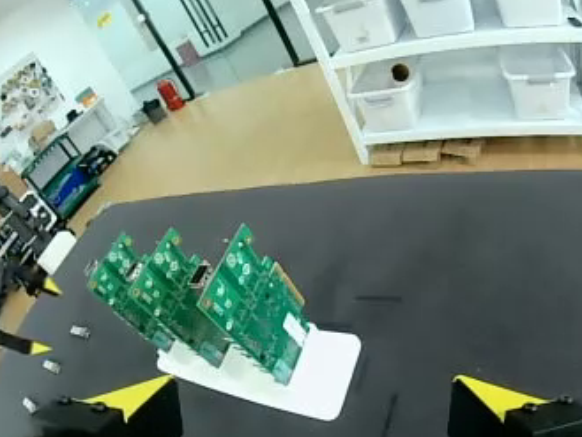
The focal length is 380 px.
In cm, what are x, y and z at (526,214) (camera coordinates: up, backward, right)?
(0.8, -32.0, 23.3)

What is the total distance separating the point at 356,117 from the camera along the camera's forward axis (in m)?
1.757

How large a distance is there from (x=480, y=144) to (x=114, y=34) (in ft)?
15.393

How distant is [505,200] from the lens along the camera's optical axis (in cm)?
34.6

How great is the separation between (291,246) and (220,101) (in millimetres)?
3635

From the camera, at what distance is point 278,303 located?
0.892ft

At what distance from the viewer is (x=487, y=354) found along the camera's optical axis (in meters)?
0.245

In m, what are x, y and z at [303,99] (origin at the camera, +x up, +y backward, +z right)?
(0.918, -2.791, 0.083)

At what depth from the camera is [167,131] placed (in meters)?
3.859

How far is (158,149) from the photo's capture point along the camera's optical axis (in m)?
3.523

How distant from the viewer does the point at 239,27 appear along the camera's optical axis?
349.9 cm

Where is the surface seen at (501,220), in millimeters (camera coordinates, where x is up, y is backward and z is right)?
(2, -330, 208)

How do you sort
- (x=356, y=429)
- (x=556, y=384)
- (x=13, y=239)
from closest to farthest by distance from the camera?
1. (x=556, y=384)
2. (x=356, y=429)
3. (x=13, y=239)

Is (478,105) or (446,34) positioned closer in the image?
(446,34)

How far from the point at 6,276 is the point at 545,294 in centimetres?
63.0

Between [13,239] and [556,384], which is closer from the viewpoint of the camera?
[556,384]

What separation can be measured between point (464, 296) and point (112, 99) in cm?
527.3

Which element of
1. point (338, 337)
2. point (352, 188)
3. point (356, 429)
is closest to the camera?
point (356, 429)

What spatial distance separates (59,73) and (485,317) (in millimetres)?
5137

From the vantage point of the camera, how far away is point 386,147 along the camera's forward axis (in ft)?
5.853

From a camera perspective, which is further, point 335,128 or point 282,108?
point 282,108

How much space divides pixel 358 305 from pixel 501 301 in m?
0.132

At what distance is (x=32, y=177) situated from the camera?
11.029 feet
